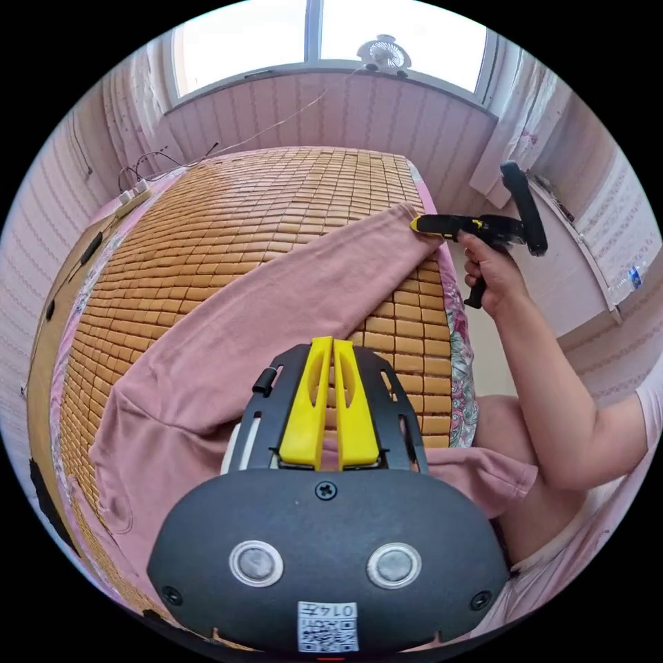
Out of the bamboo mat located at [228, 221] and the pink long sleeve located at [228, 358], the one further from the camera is the bamboo mat.
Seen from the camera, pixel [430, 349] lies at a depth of 25.6 centimeters.
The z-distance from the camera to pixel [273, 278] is 23.9 centimeters.
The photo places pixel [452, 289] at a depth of 29.8 centimeters.
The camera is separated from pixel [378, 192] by 38.7 centimeters.
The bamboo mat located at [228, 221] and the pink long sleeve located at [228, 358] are 31.9 centimeters apart.
